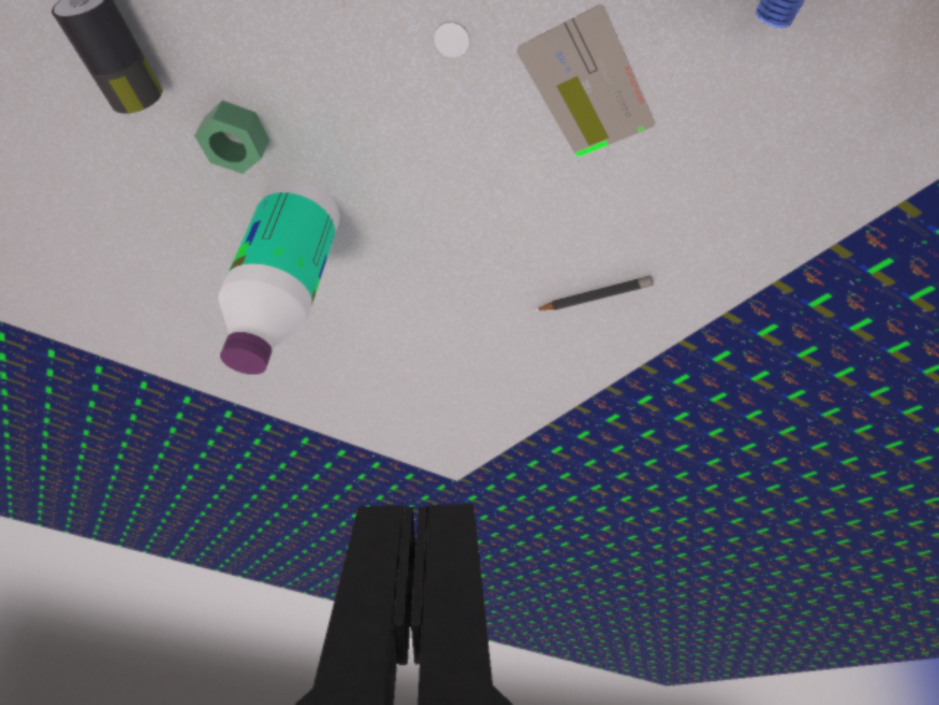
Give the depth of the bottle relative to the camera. 43.3 cm or so.
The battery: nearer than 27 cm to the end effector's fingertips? no
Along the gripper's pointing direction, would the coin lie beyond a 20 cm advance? yes
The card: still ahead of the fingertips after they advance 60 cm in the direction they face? no
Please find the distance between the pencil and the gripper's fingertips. The gap is 42.8 cm.
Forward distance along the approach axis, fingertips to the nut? 37.0 cm ahead.
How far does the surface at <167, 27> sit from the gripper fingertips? Looks like 39.0 cm.
